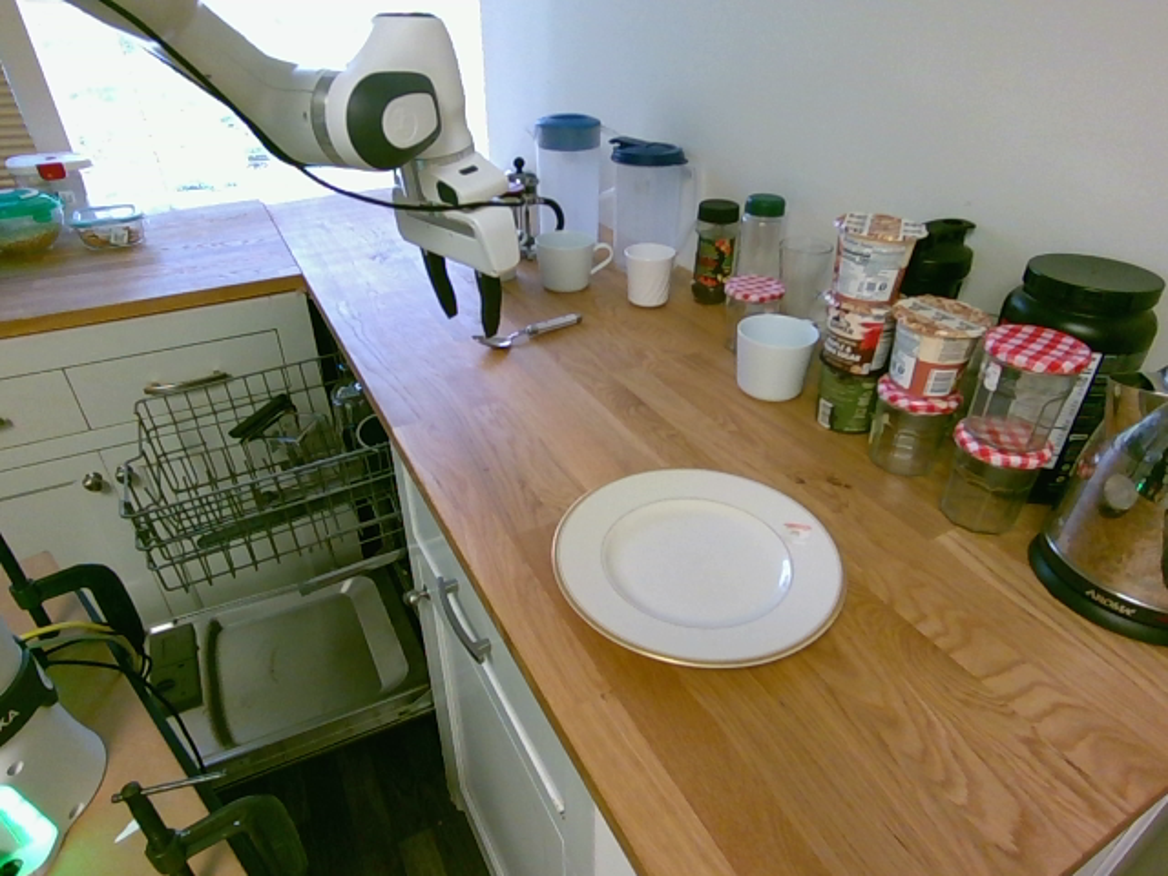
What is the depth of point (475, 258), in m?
0.783
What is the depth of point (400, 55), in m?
0.658
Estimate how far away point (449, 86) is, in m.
0.704
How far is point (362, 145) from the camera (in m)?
0.640
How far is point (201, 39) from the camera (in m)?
0.594
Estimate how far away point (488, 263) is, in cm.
76.8
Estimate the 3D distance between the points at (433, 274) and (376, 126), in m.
0.264
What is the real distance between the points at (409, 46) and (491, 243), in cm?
19.6
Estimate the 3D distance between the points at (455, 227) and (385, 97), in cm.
17.3
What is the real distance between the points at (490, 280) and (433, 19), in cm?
26.2
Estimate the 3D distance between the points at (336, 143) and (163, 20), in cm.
17.4
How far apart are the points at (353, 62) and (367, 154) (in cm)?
8.4
